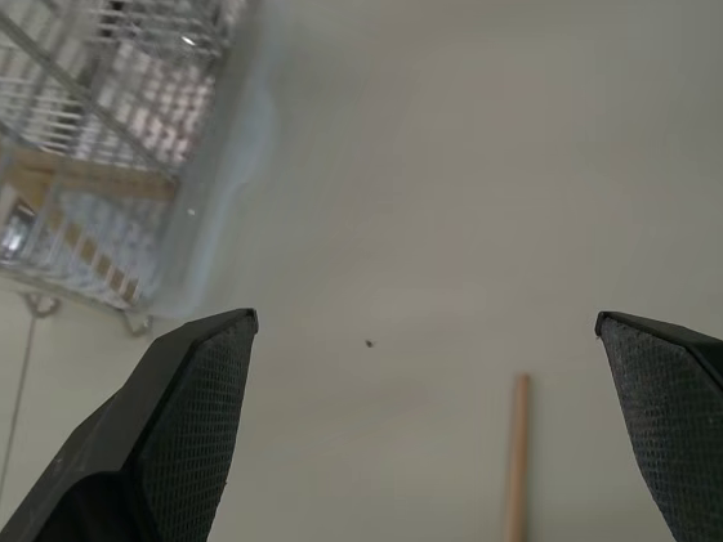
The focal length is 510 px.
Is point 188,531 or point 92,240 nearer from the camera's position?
point 188,531

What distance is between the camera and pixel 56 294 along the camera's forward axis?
0.24m

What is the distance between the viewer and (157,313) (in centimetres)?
24.0

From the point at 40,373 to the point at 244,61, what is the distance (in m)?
0.19

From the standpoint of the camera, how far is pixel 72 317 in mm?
245

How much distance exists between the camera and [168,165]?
25.3 centimetres

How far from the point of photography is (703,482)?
6.8 centimetres

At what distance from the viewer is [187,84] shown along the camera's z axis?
26.2 cm

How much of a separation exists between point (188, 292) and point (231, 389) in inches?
6.39

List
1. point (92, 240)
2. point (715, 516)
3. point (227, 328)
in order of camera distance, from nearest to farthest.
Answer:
point (715, 516)
point (227, 328)
point (92, 240)

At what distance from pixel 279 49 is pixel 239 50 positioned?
0.02 meters

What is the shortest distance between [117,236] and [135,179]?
0.03 m

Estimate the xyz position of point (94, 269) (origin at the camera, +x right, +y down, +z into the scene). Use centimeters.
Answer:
(-12.6, 0.0, 24.4)

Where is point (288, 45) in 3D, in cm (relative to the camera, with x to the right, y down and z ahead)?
(-3.9, -12.0, 27.6)

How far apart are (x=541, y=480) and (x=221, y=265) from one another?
0.548ft

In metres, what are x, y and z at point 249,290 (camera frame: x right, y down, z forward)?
(-0.052, 0.009, 0.236)

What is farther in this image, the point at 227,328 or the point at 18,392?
the point at 18,392

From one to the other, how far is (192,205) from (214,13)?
0.333ft

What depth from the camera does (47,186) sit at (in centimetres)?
20.1

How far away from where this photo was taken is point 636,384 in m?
0.09

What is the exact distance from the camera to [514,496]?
0.605ft

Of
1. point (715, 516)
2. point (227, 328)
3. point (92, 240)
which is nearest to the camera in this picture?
point (715, 516)
